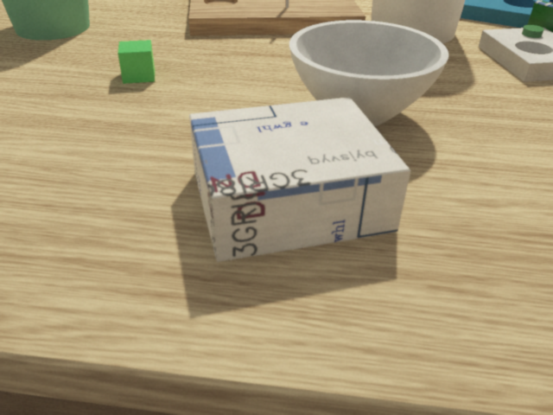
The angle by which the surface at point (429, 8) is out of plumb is 3°.
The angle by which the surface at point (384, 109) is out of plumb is 35°.
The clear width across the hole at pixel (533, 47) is 32 mm.
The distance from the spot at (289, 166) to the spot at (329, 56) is 177 mm.
